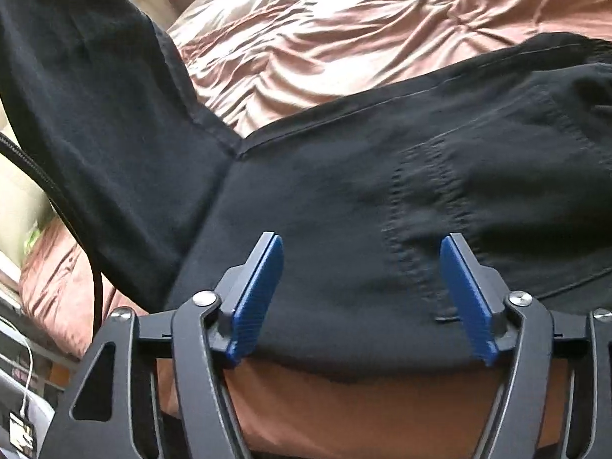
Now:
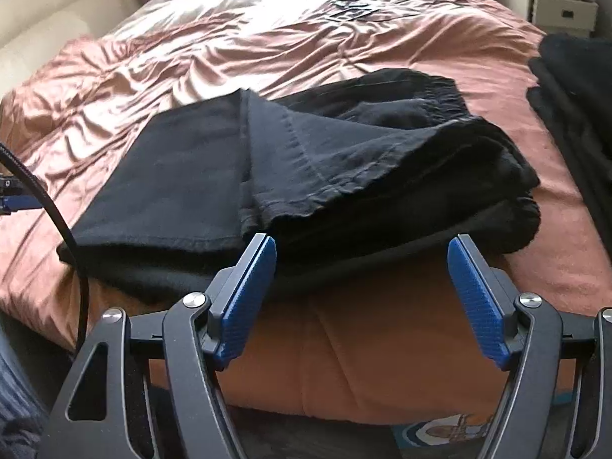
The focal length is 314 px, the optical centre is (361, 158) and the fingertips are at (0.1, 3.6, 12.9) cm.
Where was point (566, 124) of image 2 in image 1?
out of view
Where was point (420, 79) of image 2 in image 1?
[587, 42]
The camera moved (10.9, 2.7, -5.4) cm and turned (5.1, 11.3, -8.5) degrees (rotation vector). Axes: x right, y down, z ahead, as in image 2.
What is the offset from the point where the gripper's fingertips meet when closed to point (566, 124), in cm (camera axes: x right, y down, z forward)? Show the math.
Match in image 1: out of view, so can't triangulate
Estimated depth ≈ 26.0 cm
Right of the camera ≈ 20.1 cm
Down from the camera ≈ -3.3 cm
Offset = (right, down, depth) − fingertips = (20.1, -3.3, 26.0) − (0.1, 3.6, 12.9) = (20.0, -6.9, 13.1) cm
Between the fingers? no
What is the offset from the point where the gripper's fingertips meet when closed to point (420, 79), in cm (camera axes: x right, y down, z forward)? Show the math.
Match in image 1: (587, 42)
Lens distortion: too large to triangulate
Estimated depth ≈ 32.9 cm
Right of the camera ≈ 6.4 cm
Down from the camera ≈ -8.5 cm
Offset = (right, down, depth) − fingertips = (6.4, -8.5, 32.9) − (0.1, 3.6, 12.9) = (6.3, -12.1, 20.0) cm
Between the fingers? no
